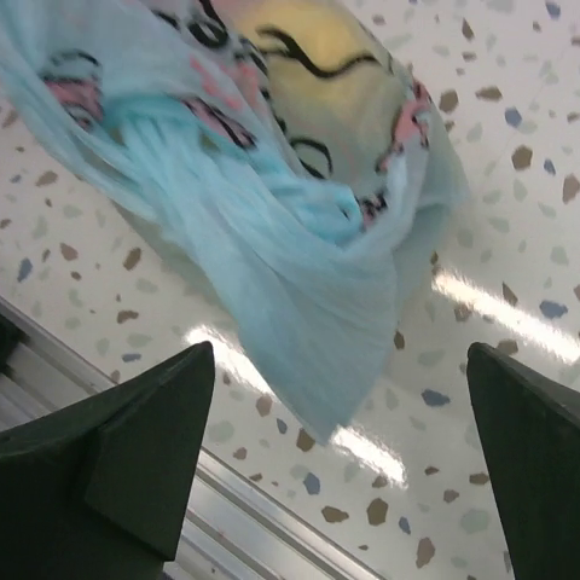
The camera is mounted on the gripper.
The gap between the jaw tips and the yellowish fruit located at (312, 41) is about 6.8 inches.
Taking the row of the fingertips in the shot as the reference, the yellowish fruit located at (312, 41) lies above it.
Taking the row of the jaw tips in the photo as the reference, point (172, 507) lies below it.
